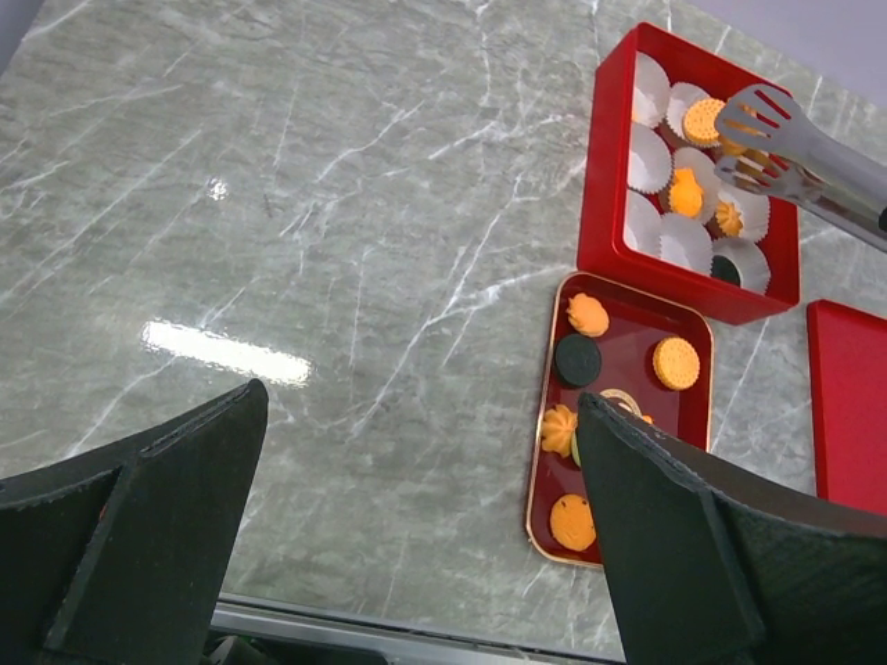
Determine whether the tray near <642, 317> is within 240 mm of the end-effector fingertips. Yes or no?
No
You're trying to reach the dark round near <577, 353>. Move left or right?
right
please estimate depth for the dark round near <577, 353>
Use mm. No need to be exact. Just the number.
457
